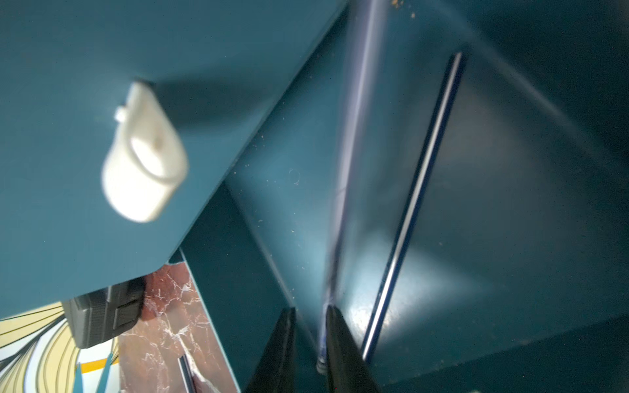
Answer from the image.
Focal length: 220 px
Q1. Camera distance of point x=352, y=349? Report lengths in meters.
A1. 0.069

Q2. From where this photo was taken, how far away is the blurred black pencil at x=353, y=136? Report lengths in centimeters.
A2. 13.4

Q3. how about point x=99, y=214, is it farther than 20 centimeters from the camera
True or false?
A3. False.

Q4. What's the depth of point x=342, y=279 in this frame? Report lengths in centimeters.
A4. 14.2

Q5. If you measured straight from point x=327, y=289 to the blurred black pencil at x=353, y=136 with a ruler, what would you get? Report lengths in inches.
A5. 3.7

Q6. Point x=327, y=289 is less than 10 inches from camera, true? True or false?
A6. True.

